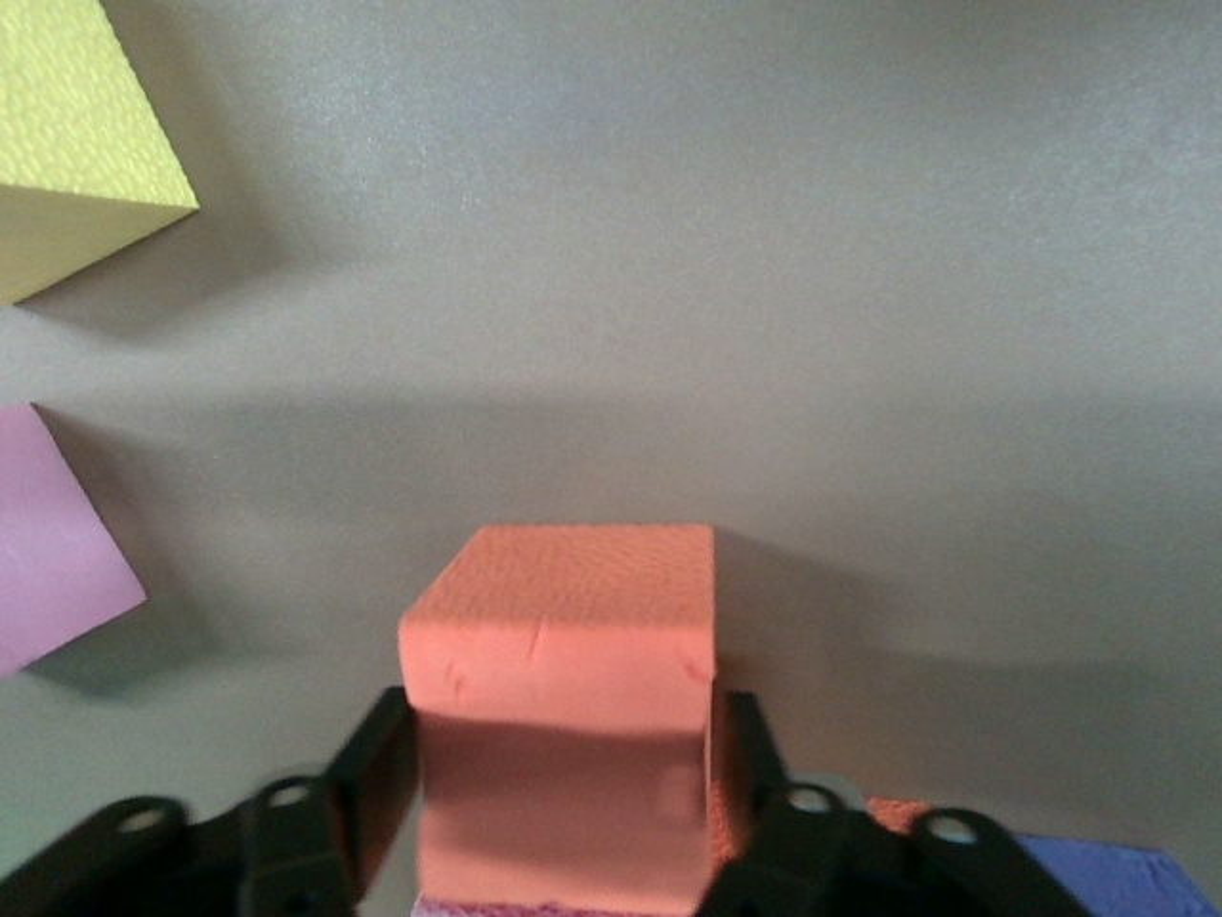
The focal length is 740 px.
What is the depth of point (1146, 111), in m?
0.153
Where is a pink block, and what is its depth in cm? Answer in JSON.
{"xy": [65, 574], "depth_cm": 19.1}
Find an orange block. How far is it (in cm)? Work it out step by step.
Position in the image: (558, 648)
Edges: (421, 720), (709, 720)
Apparent size = 709 − 421 = 288 px
Physical size ≈ 5.5 cm
Distance from the camera = focal length × physical size ÷ apparent size = 740 × 5.5 ÷ 288 = 14.1 cm
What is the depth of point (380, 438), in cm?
19.1
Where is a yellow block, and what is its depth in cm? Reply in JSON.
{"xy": [90, 172], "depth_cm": 15.3}
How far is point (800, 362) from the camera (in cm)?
17.3
